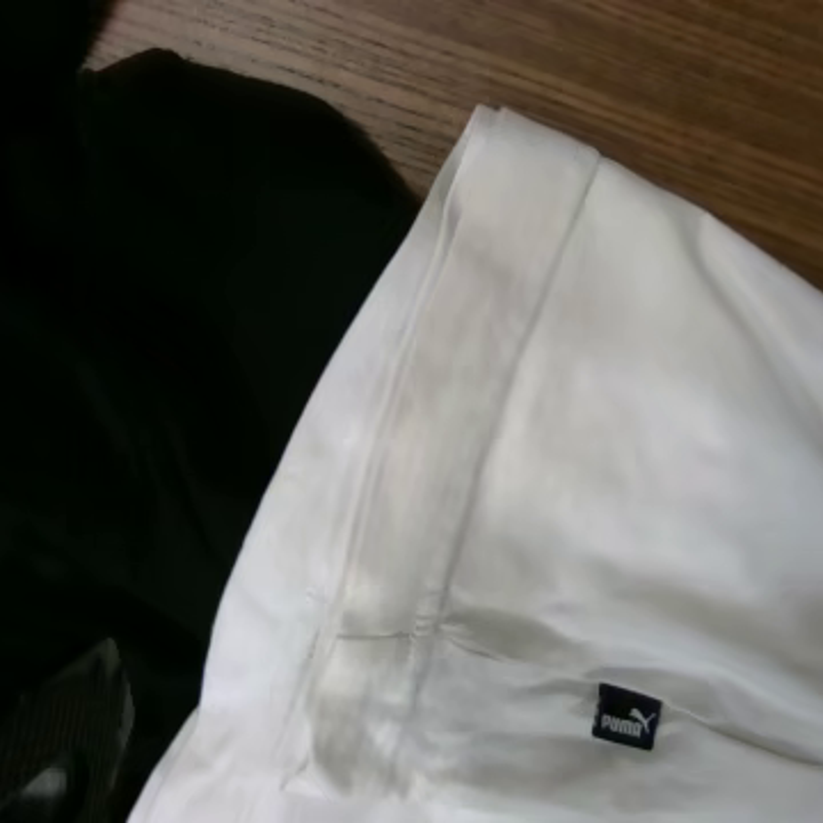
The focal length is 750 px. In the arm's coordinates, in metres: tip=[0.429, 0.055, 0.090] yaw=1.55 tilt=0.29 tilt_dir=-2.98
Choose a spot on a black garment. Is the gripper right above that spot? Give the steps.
Black garment: pixel (74, 252)
Where the gripper would land: (507, 489)
Offset right in the image: about -0.096 m
Offset up in the image: about 0.056 m
Image right, in the arm's axes = (cos(yaw), sin(yaw)) = (cos(1.55), sin(1.55)) = (0.021, 1.000)
Image up, in the arm's axes = (-sin(yaw), cos(yaw)) = (-1.000, 0.021)
Move = offset right * image right + offset up * image up = -0.096 * (0.021, 1.000) + 0.056 * (-1.000, 0.021) = (-0.058, -0.095) m
Target = tip + move = (0.429, 0.055) + (-0.058, -0.095) = (0.371, -0.040) m
Distance to move = sqrt((-0.058)^2 + (-0.095)^2) = 0.111 m
Lined up (within 0.02 m)? 0.111 >= 0.02, so no
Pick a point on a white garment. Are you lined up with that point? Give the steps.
White garment: pixel (634, 483)
Where the gripper would land: (507, 489)
Offset right in the image: about 0.032 m
Offset up in the image: about 0.000 m
Image right, in the arm's axes = (cos(yaw), sin(yaw)) = (cos(1.55), sin(1.55)) = (0.021, 1.000)
Image up, in the arm's axes = (-sin(yaw), cos(yaw)) = (-1.000, 0.021)
Move = offset right * image right + offset up * image up = 0.032 * (0.021, 1.000) + 0.000 * (-1.000, 0.021) = (0.001, 0.032) m
Target = tip + move = (0.429, 0.055) + (0.001, 0.032) = (0.430, 0.087) m
Distance to move = sqrt(0.001^2 + 0.032^2) = 0.032 m
Lined up (within 0.02 m)? 0.032 >= 0.02, so no
